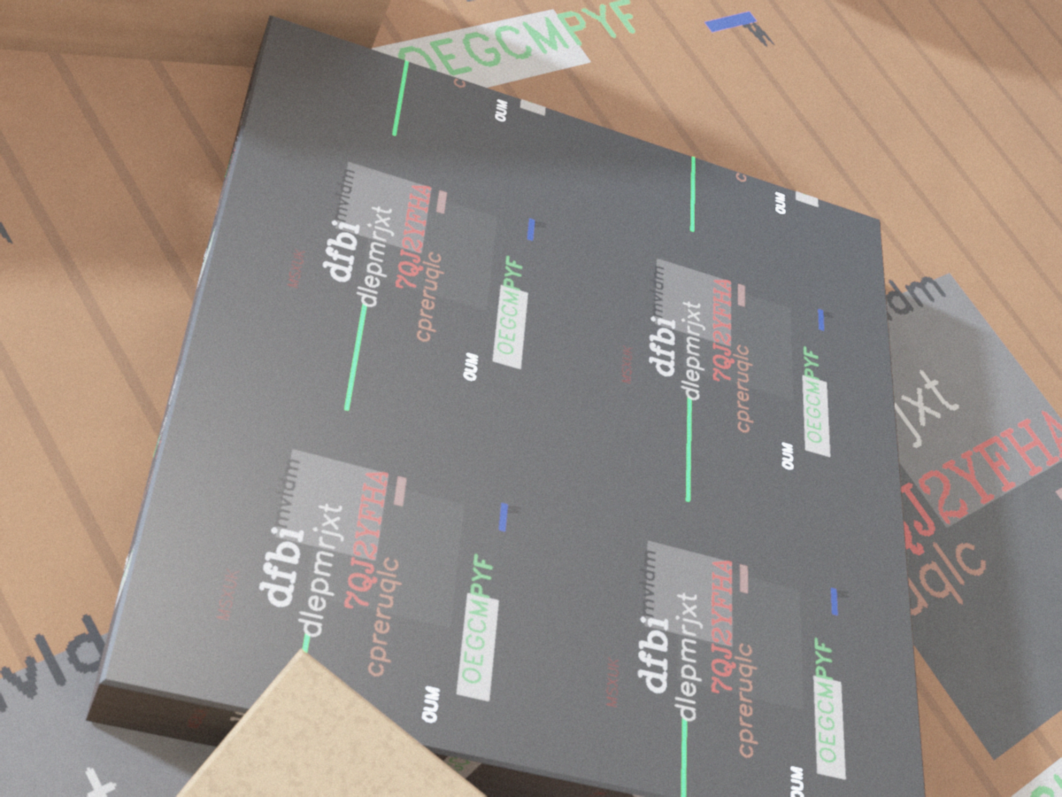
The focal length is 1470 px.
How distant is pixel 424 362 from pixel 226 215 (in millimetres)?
54

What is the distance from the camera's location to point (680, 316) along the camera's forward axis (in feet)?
1.168

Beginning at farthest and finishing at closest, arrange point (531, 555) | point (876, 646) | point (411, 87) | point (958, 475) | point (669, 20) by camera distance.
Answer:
point (669, 20) → point (958, 475) → point (411, 87) → point (876, 646) → point (531, 555)

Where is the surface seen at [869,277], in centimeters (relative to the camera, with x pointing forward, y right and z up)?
(38.8, 9.0, 3.2)

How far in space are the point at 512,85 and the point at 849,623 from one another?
17.6 centimetres

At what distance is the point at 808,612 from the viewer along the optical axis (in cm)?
32.5

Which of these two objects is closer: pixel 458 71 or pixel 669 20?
pixel 458 71

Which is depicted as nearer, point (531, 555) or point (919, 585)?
point (531, 555)

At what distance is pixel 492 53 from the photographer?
0.411 metres

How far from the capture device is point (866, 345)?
375 mm

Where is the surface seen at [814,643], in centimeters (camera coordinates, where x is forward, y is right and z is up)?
(32.1, 6.2, -5.4)

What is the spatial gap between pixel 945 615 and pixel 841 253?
9.8 centimetres

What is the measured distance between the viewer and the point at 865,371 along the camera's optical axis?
0.370 m

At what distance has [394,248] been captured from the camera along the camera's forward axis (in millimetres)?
334

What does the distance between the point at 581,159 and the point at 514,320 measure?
0.188 feet

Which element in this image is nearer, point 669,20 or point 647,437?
point 647,437

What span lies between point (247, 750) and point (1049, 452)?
10.53 inches

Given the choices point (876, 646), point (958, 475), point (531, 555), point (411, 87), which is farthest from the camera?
point (958, 475)

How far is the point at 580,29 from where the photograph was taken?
1.411 feet

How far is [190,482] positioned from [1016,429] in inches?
9.37

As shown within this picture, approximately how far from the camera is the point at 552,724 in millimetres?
288

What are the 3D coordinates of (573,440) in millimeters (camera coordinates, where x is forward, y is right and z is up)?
(325, 10, -9)

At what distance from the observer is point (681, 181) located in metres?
0.381
